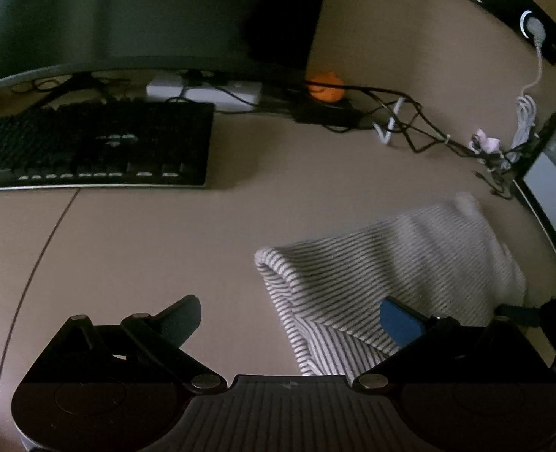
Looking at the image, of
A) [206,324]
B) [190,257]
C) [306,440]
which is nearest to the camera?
[306,440]

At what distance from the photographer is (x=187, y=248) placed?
0.239 m

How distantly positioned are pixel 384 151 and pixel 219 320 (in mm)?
350

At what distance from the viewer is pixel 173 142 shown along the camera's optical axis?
277mm

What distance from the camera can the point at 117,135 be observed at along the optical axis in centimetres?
26.6

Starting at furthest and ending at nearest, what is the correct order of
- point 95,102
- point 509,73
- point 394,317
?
1. point 509,73
2. point 95,102
3. point 394,317

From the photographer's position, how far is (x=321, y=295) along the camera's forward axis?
0.179m

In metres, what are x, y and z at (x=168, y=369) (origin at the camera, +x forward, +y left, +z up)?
(0.066, 0.030, -0.039)

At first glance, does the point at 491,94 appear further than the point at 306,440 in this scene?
Yes

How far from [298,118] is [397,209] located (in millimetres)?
201

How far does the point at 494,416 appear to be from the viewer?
0.121 ft

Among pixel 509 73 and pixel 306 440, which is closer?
pixel 306 440

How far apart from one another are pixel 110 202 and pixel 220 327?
17.0cm

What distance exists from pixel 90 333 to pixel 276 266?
130 mm

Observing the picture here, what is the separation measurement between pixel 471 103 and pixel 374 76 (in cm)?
21.0

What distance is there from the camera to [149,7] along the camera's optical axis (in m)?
0.232

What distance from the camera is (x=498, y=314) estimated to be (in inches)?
8.31

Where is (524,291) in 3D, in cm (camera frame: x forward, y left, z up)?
(23.8, -29.3, -7.7)

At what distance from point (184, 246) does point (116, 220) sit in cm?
7.6

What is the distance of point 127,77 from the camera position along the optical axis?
391 millimetres

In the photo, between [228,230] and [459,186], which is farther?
[459,186]

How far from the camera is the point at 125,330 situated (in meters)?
0.084

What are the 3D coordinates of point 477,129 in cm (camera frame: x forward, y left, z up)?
(45.5, -40.7, 20.2)
